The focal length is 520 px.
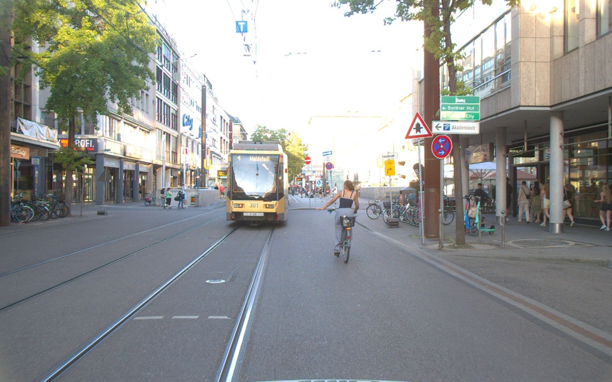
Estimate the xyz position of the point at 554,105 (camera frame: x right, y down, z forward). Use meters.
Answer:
(7.85, -2.58, 16.29)

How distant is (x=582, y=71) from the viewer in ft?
48.1

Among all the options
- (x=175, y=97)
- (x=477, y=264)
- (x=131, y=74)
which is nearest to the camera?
(x=477, y=264)

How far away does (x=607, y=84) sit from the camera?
44.4 ft

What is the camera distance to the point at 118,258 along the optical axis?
1161 cm

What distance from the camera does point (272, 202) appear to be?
19.6 m

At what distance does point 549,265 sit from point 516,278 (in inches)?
72.3

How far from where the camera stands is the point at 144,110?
53.2 m

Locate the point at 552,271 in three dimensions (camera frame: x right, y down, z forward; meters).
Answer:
(4.76, 1.47, 9.95)

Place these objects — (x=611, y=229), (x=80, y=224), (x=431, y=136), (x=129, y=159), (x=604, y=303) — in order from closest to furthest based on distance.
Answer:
1. (x=604, y=303)
2. (x=431, y=136)
3. (x=611, y=229)
4. (x=80, y=224)
5. (x=129, y=159)

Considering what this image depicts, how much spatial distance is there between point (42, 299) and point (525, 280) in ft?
25.4

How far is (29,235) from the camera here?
16.0 metres

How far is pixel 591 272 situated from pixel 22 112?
28268 mm

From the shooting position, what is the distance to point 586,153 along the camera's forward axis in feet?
77.0

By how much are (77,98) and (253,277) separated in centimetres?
1698

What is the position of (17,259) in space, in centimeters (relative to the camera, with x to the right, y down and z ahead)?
(-619, 140, 1118)

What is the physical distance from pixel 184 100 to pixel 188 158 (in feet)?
25.1

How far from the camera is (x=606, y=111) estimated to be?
658 inches

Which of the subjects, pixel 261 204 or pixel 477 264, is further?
pixel 261 204

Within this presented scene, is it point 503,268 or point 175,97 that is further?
point 175,97

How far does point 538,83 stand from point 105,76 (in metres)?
17.0

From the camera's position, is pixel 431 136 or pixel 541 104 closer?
pixel 431 136

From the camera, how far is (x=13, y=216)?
1997cm
